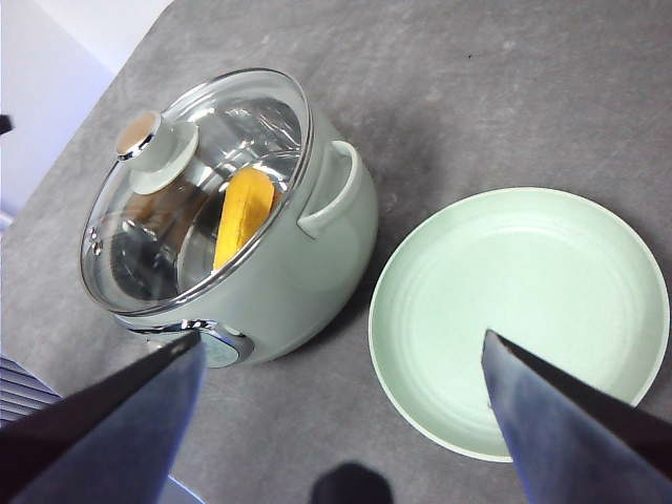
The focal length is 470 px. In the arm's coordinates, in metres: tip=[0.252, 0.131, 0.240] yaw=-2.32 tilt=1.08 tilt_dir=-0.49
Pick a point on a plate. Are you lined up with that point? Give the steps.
Plate: pixel (540, 267)
Going straight down, the gripper lands at: (499, 495)
Offset right in the picture ≈ 0.061 m
Offset up in the picture ≈ 0.146 m
Picture right, in the arm's axes = (cos(yaw), sin(yaw)) = (cos(-2.32), sin(-2.32)) = (-0.681, -0.732)
Picture up, in the arm's axes = (-sin(yaw), cos(yaw)) = (0.732, -0.681)
Move = offset right * picture right + offset up * picture up = 0.061 * (-0.681, -0.732) + 0.146 * (0.732, -0.681) = (0.065, -0.144) m
New position = tip + move = (0.252, 0.131) + (0.065, -0.144) = (0.317, -0.013) m
Length of the move = sqrt(0.065^2 + (-0.144)^2) = 0.158 m
Lined up (within 0.02 m)? 0.158 >= 0.02, so no
